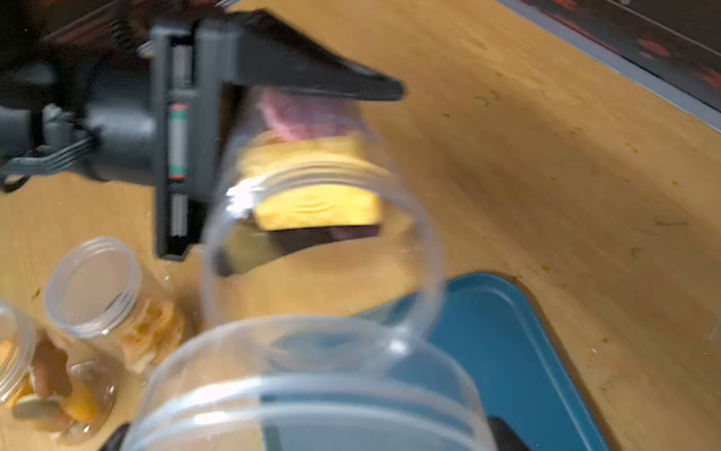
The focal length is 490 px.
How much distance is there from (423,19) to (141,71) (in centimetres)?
48.6

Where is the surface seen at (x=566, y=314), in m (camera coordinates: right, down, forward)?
(0.156, 0.061, 0.410)

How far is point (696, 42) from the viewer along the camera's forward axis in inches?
18.73

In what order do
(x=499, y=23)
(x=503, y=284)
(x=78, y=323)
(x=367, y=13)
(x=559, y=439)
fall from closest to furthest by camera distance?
(x=78, y=323) → (x=559, y=439) → (x=503, y=284) → (x=499, y=23) → (x=367, y=13)

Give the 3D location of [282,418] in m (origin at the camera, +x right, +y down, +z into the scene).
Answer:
(-0.011, 0.025, 0.071)

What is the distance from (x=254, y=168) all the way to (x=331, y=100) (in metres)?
0.043

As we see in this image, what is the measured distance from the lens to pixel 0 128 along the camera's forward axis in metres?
0.181

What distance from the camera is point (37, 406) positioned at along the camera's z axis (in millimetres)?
332

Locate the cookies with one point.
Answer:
(317, 192)

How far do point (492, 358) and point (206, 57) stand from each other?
31.2cm

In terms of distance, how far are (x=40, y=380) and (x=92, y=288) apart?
7.6 centimetres

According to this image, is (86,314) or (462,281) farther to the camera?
(462,281)

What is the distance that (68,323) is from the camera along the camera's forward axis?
306 millimetres

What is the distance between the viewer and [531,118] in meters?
0.509

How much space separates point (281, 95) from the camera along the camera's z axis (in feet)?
0.602

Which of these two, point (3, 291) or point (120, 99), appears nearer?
point (120, 99)

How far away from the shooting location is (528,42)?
1.847 feet

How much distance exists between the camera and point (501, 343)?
0.399 meters
